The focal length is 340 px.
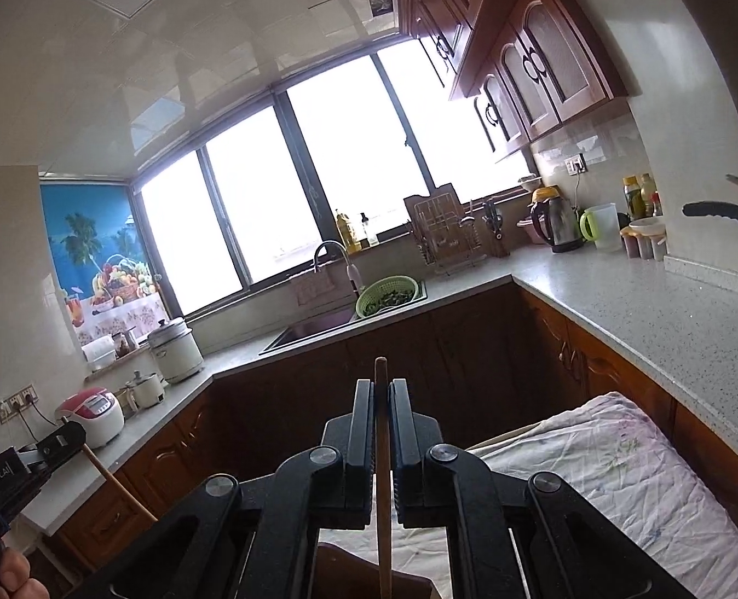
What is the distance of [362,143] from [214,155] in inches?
41.54

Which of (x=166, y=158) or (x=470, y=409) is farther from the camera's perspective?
(x=166, y=158)

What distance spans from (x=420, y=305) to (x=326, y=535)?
38.84 inches

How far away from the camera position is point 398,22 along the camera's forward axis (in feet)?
5.006

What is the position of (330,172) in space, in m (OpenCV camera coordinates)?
(-0.239, -0.789, 1.991)

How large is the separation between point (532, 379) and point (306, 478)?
144.8cm

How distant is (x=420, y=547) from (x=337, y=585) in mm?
185

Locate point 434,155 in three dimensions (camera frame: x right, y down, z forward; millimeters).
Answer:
(392, -873, 1891)

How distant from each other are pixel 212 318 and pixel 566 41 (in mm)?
2352

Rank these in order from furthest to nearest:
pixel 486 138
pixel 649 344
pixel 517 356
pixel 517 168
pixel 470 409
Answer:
pixel 517 168 → pixel 486 138 → pixel 470 409 → pixel 517 356 → pixel 649 344

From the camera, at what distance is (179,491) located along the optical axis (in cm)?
101.8

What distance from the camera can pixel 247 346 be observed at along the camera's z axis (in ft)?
6.148

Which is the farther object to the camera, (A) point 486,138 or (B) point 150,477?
(A) point 486,138

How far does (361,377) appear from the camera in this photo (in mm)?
1407

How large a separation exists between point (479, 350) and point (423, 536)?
1.026 m

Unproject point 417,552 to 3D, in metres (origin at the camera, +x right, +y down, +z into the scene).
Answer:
(0.059, 0.321, 0.336)

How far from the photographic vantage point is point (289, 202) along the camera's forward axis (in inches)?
81.19

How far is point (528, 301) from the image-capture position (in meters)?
1.113

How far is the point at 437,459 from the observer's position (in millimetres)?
73

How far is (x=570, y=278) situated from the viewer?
906 mm

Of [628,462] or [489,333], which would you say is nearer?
[628,462]

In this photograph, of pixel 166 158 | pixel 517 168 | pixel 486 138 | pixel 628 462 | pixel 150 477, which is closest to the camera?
pixel 628 462

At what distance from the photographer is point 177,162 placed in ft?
6.761
